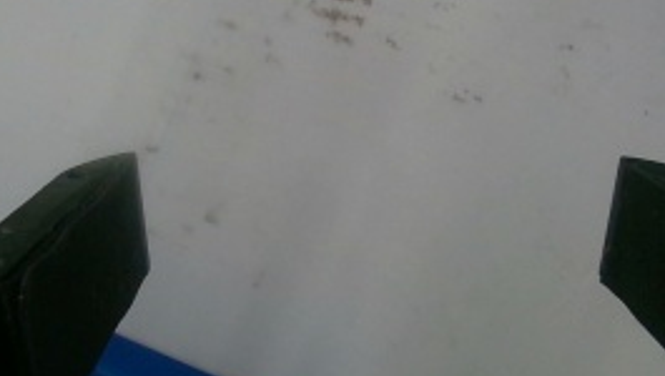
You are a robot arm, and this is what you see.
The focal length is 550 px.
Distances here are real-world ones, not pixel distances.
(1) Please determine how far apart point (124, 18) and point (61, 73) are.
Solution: 4.7 centimetres
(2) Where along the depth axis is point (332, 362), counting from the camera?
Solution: 30.1 centimetres
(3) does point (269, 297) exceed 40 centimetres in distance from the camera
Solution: nope
